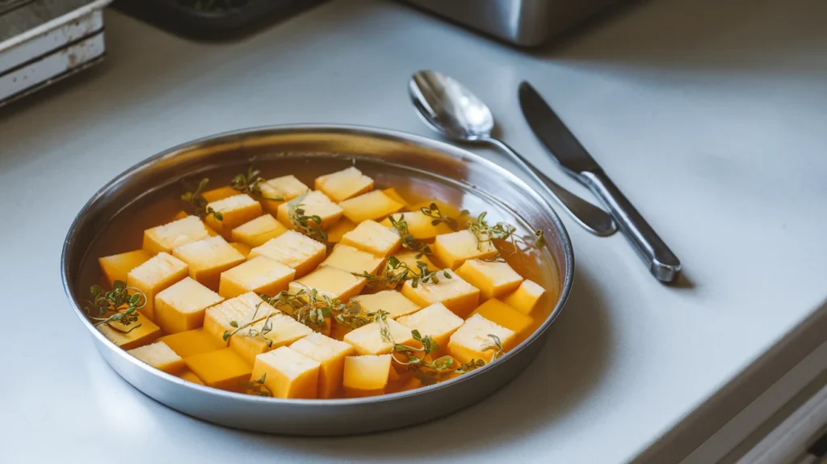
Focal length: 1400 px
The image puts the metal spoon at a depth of 0.939 meters.
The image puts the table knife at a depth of 0.885 meters.
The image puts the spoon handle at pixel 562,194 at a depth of 0.879 meters.
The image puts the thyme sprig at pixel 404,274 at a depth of 0.790 meters.
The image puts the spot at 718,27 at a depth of 1.117 meters.
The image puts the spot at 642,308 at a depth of 0.804 meters.
